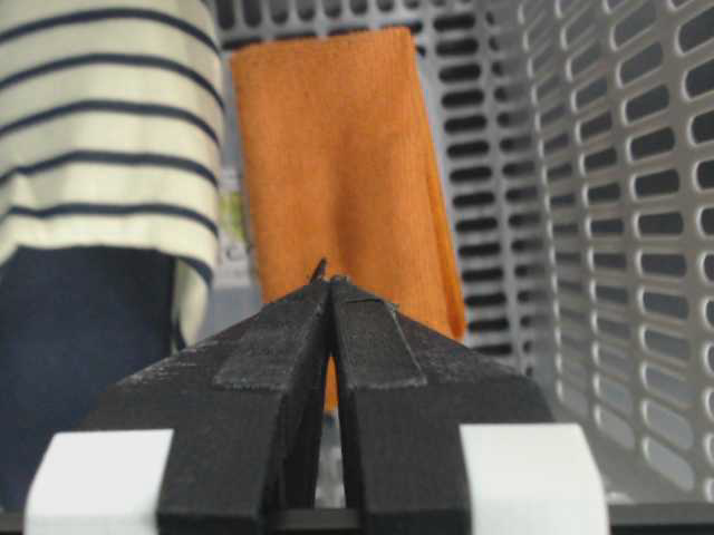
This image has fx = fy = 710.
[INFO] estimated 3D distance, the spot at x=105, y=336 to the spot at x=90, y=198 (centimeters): 5.2
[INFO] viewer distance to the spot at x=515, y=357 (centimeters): 38.4
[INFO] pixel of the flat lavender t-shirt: Not in frame.
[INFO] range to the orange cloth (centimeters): 27.9
